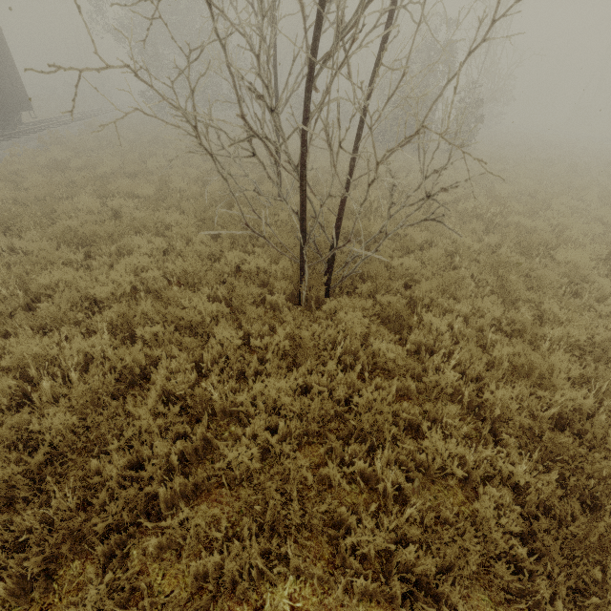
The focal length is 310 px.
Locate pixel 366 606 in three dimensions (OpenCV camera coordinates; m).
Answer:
(0.46, 2.27, 2.30)

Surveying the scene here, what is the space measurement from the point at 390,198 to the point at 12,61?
23.5 metres

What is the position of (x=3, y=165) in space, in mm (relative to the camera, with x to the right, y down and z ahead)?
(-11374, -5265, 11500)

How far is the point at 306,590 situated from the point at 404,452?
4.77 ft

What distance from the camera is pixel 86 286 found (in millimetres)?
5246

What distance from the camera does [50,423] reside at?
3.11 metres

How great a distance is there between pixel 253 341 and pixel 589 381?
4696mm

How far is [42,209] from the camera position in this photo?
28.1ft

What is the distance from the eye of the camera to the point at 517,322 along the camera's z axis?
191 inches

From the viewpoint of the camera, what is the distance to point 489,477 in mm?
3229

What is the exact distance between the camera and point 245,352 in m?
4.41

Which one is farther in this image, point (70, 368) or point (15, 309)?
point (15, 309)

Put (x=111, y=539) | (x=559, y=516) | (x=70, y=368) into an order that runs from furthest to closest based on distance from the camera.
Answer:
1. (x=70, y=368)
2. (x=559, y=516)
3. (x=111, y=539)

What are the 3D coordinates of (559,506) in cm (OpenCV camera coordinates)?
(239, 189, 287)

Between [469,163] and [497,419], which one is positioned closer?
[497,419]

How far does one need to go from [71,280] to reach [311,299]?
4.07m

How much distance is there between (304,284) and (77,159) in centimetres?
1275

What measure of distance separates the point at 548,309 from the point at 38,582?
699 cm

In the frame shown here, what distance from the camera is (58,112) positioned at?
33.2 metres

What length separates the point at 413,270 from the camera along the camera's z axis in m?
6.54

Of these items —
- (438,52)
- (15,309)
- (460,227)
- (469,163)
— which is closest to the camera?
(15,309)

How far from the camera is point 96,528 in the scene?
2.28 m

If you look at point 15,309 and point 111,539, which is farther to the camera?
point 15,309
